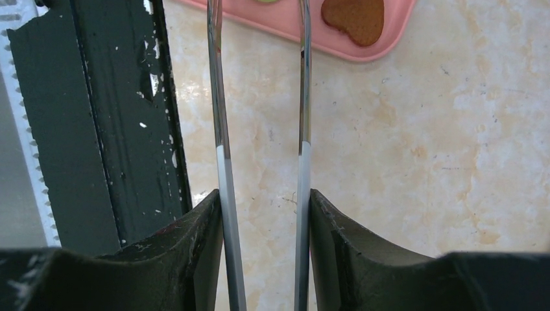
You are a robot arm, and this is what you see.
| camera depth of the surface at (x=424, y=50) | 23 cm |
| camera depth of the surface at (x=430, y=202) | 26 cm |
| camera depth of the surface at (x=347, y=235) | 9 cm |
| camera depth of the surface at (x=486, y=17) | 23 cm |
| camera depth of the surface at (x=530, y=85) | 24 cm |
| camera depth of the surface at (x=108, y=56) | 23 cm |
